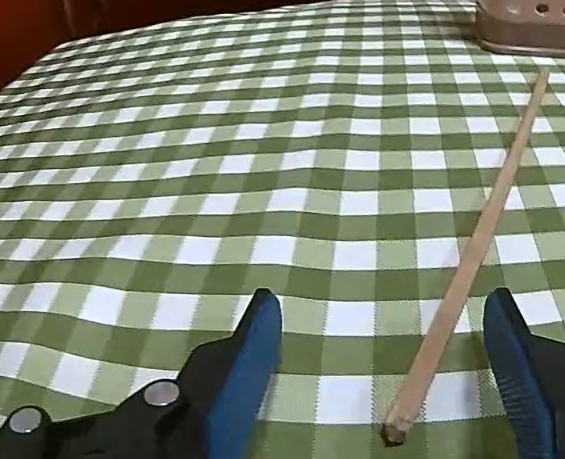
What's the range from the camera to the surface at 48,237 in centimetres? Reply in plain English. Answer: 20.3 cm from the camera.
which is deeper the surface at 550,446 or the tablecloth seen at 197,162
Reply in plain English. Answer: The tablecloth seen at 197,162 is the farther one.
Guess how far the surface at 391,425 is from the lens. Give it in centimetres. Reply in plain English. Answer: The depth is 11.6 cm.
I want to know how far the surface at 163,327 is from the camera. Give it in centimetres. Reply in plain English. Answer: About 15.5 cm from the camera.
What distance is the surface at 392,59 from the camera at in centimetres? Reply in plain English. Answer: 29.2 cm or so.
